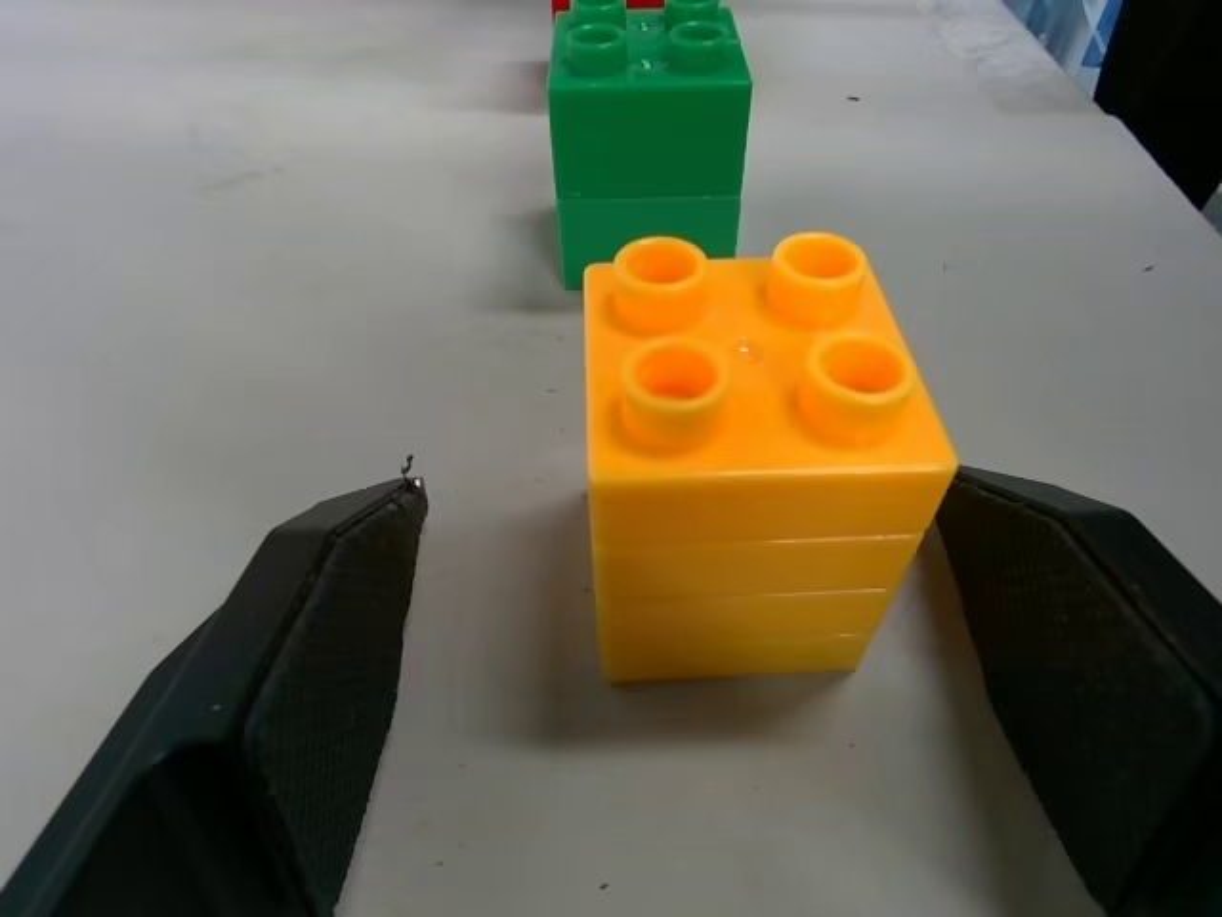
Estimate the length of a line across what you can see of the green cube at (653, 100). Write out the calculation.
True size ≈ 3.0 cm
Edge pixels: (550, 100), (749, 100)
Size in the image = 749 - 550 = 199 px
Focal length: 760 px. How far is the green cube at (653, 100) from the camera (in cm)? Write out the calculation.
Depth = focal length · true size / size in the image = 760 · 3.0 / 199 = 11.5 cm
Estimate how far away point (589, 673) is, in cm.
9.2
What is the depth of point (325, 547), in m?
0.073
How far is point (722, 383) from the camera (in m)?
0.066
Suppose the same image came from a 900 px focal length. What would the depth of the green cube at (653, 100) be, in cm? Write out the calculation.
Depth = focal length · true size / size in the image = 900 · 3.0 / 199 = 13.6 cm
